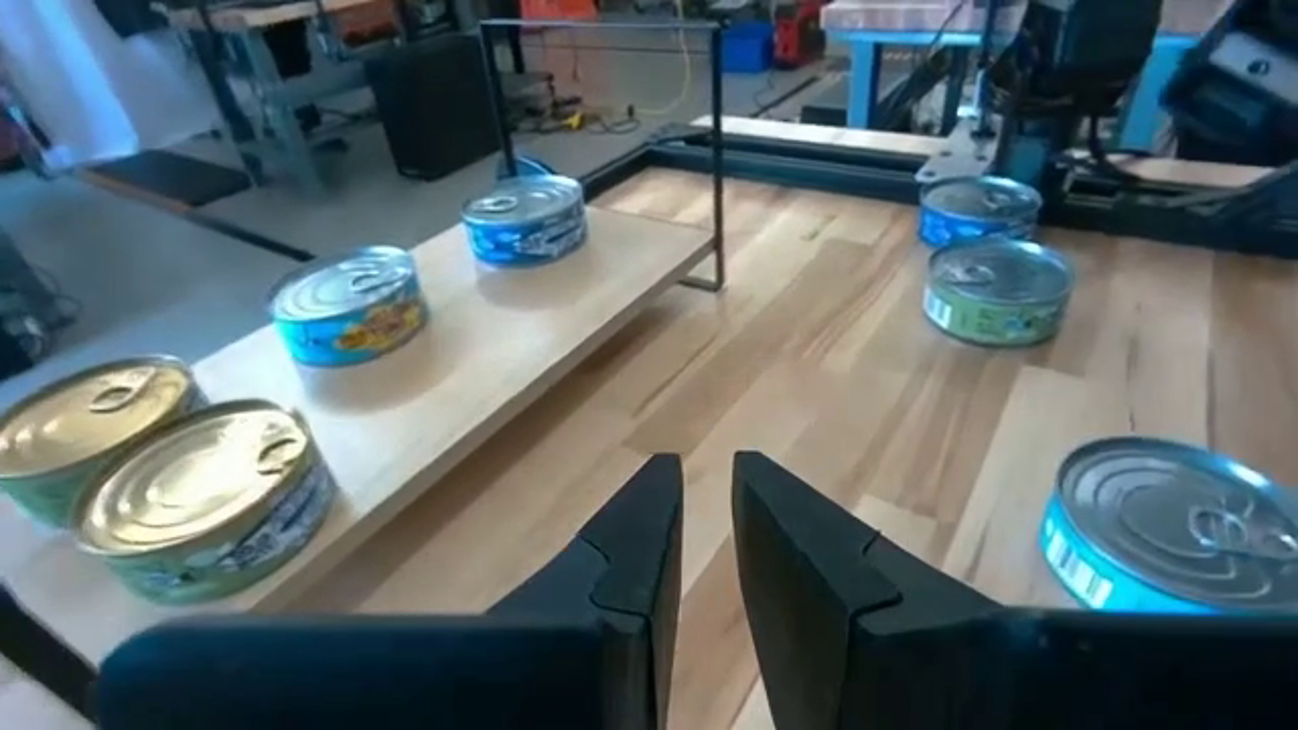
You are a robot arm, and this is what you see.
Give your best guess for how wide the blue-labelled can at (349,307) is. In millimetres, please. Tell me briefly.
The blue-labelled can at (349,307): about 77 millimetres.
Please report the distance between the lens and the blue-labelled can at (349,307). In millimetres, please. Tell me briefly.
Approximately 358 millimetres.
